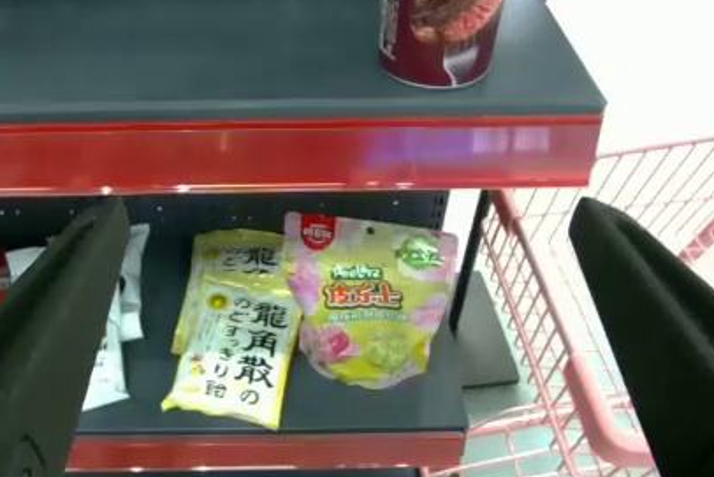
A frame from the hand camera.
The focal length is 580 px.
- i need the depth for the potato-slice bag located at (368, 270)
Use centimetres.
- 56.8 cm.
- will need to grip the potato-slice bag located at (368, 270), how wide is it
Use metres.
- 0.153 m.
